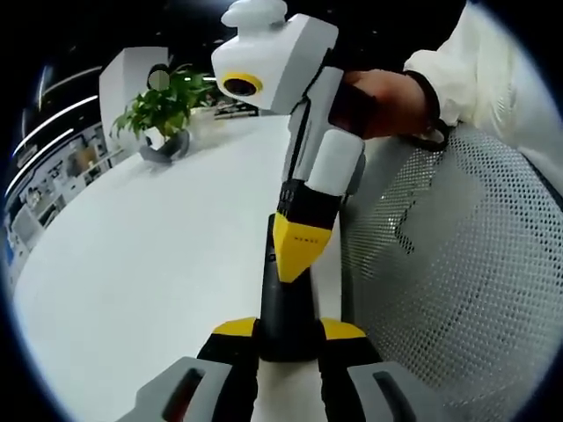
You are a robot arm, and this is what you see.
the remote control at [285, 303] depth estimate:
11.1 cm
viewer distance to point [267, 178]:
31.3 cm
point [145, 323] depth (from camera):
10.9 cm
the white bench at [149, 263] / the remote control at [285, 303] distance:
16.4 cm
